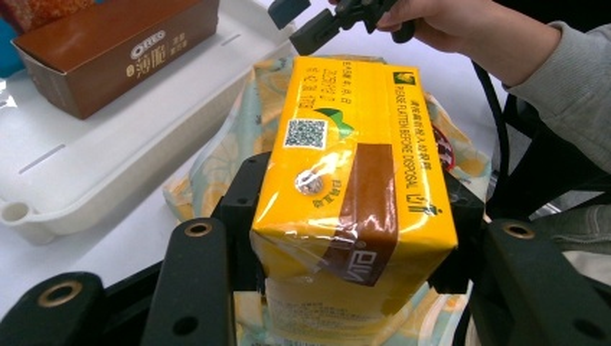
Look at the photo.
What's the distance from my viewpoint to the yellow drink carton at pixel (353, 195) in mm?
=> About 71 millimetres
how far away is the surface at (133, 206) from the camera in this shot
I need it in mm.
=> About 243 millimetres
From the camera's point of view, which is nearer: the surface at (19, 16) or the surface at (382, 180)?
=> The surface at (382, 180)
I want to know how far the surface at (271, 67) is from the camera. I need it in mm.
=> About 219 millimetres
Depth to the surface at (177, 178), please. I need it in mm.
=> About 258 millimetres
